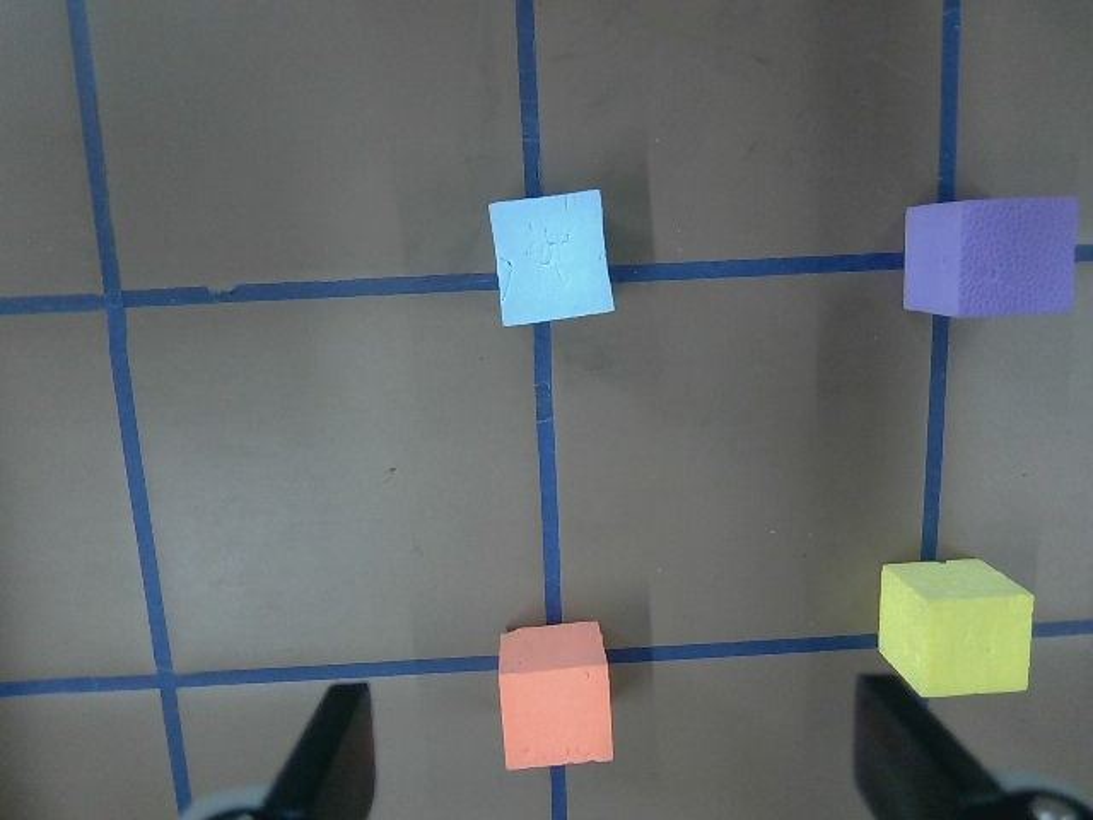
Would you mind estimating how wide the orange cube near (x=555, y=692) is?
6.2 centimetres

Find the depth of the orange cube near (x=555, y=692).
44.4 centimetres

